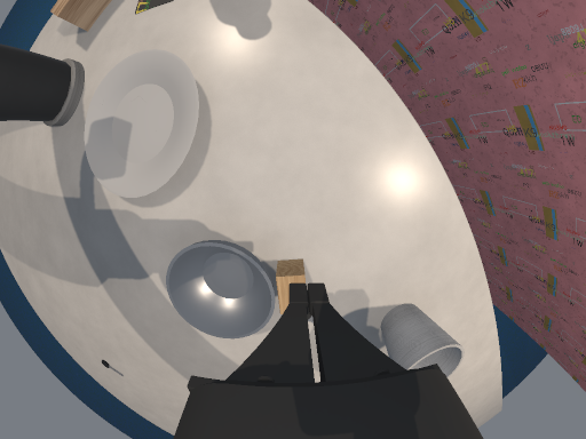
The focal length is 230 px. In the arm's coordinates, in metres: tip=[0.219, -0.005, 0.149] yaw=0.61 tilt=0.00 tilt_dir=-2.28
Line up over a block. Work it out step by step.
Block: at (287, 276)
Spot straight below the gripper: (301, 244)
Gap right in the picture ≈ -0.013 m
Gap up in the picture ≈ -0.014 m
Picture right, in the arm's axes = (cos(yaw), sin(yaw)) = (cos(0.61), sin(0.61)) = (0.820, 0.573)
Picture up, in the arm's axes = (-sin(yaw), cos(yaw)) = (-0.573, 0.820)
Move = gap right * picture right + gap up * picture up = -0.013 * (0.820, 0.573) + (-0.014) * (-0.573, 0.820) = (-0.003, -0.019) m
New position = tip + move = (0.219, -0.005) + (-0.003, -0.019) = (0.216, -0.024) m
Length of the move = sqrt((-0.003)^2 + (-0.019)^2) = 0.019 m
Lined up already (within 0.02 m)? 0.019 < 0.02, so yes
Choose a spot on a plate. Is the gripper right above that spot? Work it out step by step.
Plate: at (141, 122)
Spot straight below the gripper: (301, 244)
Gap right in the picture ≈ -0.154 m
Gap up in the picture ≈ 0.122 m
Picture right, in the arm's axes = (cos(yaw), sin(yaw)) = (cos(0.61), sin(0.61)) = (0.820, 0.573)
Picture up, in the arm's axes = (-sin(yaw), cos(yaw)) = (-0.573, 0.820)
Move = gap right * picture right + gap up * picture up = -0.154 * (0.820, 0.573) + 0.122 * (-0.573, 0.820) = (-0.196, 0.012) m
New position = tip + move = (0.219, -0.005) + (-0.196, 0.012) = (0.023, 0.007) m
Length of the move = sqrt((-0.196)^2 + 0.012^2) = 0.196 m
Lined up (within 0.02 m)? 0.196 >= 0.02, so no
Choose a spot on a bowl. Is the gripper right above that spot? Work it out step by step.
Bowl: at (221, 289)
Spot straight below the gripper: (301, 244)
Gap right in the picture ≈ -0.080 m
Gap up in the picture ≈ -0.048 m
Picture right, in the arm's axes = (cos(yaw), sin(yaw)) = (cos(0.61), sin(0.61)) = (0.820, 0.573)
Picture up, in the arm's axes = (-sin(yaw), cos(yaw)) = (-0.573, 0.820)
Move = gap right * picture right + gap up * picture up = -0.080 * (0.820, 0.573) + (-0.048) * (-0.573, 0.820) = (-0.038, -0.085) m
New position = tip + move = (0.219, -0.005) + (-0.038, -0.085) = (0.181, -0.090) m
Length of the move = sqrt((-0.038)^2 + (-0.085)^2) = 0.093 m
Lined up (within 0.02 m)? 0.093 >= 0.02, so no
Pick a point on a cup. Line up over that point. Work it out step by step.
Cup: at (419, 341)
Spot straight below the gripper: (301, 244)
Gap right in the picture ≈ 0.104 m
Gap up in the picture ≈ -0.071 m
Picture right, in the arm's axes = (cos(yaw), sin(yaw)) = (cos(0.61), sin(0.61)) = (0.820, 0.573)
Picture up, in the arm's axes = (-sin(yaw), cos(yaw)) = (-0.573, 0.820)
Move = gap right * picture right + gap up * picture up = 0.104 * (0.820, 0.573) + (-0.071) * (-0.573, 0.820) = (0.126, 0.001) m
New position = tip + move = (0.219, -0.005) + (0.126, 0.001) = (0.345, -0.004) m
Length of the move = sqrt(0.126^2 + 0.001^2) = 0.126 m
Lined up already (within 0.02 m)? 0.126 >= 0.02, so no
